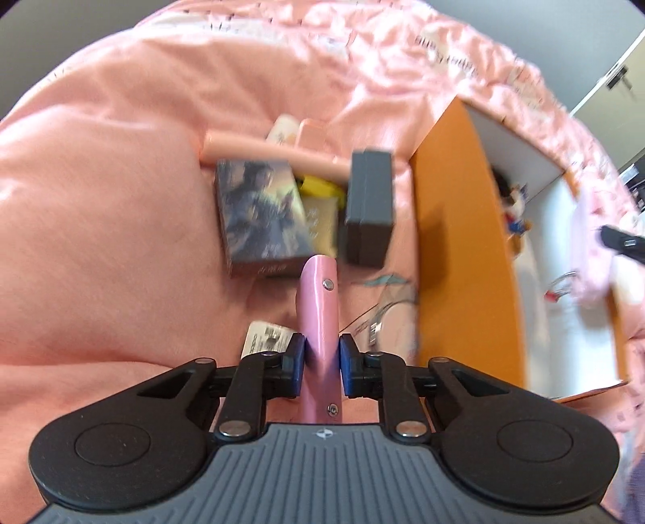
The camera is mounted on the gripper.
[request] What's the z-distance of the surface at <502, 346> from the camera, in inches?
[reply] That's 6.6 inches.
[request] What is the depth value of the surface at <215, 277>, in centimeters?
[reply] About 18.6 centimeters.
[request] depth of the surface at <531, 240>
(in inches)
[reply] About 14.8 inches.
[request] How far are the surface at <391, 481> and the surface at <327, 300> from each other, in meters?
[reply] Roughly 0.105 meters.
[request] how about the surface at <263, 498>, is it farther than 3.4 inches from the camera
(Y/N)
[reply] N
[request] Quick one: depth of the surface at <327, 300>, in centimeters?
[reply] The depth is 14.5 centimeters.
